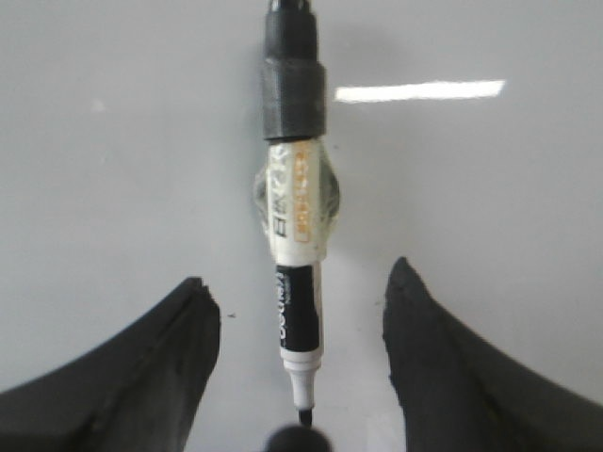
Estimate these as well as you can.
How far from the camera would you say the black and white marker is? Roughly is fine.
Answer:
Approx. 145 mm
